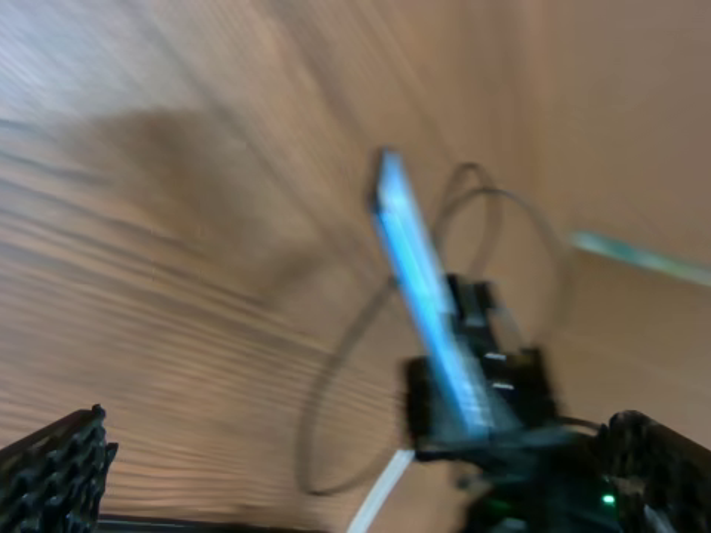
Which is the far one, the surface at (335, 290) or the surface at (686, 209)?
The surface at (686, 209)
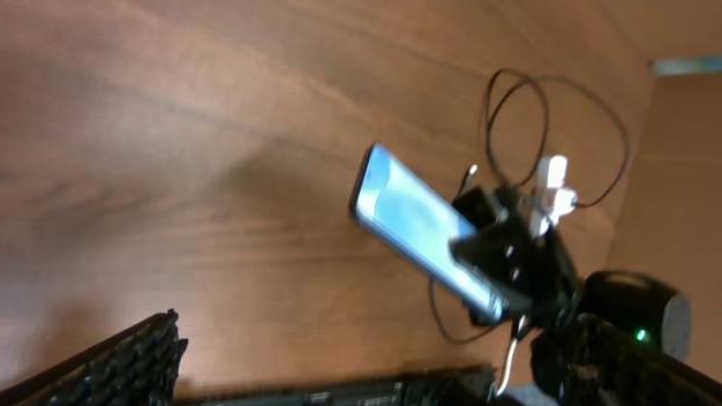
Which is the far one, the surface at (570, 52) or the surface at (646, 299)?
The surface at (570, 52)
